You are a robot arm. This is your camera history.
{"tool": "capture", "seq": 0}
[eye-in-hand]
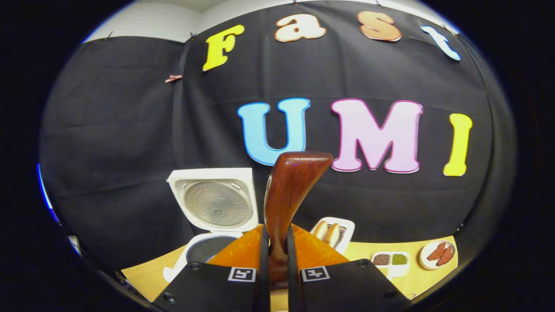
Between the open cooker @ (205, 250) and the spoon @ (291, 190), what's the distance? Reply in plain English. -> Somewhere around 49.5 centimeters.
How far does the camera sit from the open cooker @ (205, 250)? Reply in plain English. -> Roughly 38.9 centimeters from the viewpoint.
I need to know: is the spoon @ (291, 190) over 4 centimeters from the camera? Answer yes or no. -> Yes
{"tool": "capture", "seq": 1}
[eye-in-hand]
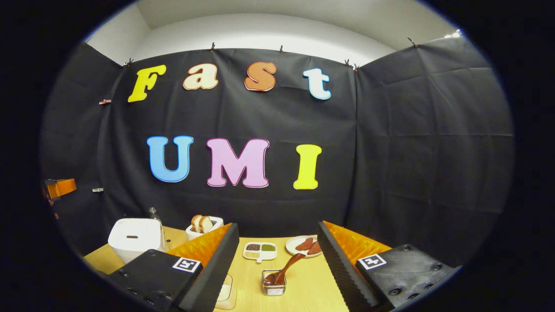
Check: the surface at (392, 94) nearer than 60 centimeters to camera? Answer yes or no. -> No
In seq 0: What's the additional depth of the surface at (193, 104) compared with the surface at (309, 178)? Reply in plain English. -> Just about 64.7 centimeters.
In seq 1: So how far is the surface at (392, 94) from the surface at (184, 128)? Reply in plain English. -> I'd say 133.3 centimeters.
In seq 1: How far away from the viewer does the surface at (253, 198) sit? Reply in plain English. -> It's about 88.8 centimeters away.
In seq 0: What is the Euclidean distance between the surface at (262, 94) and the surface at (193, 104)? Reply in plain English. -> roughly 39.2 centimeters
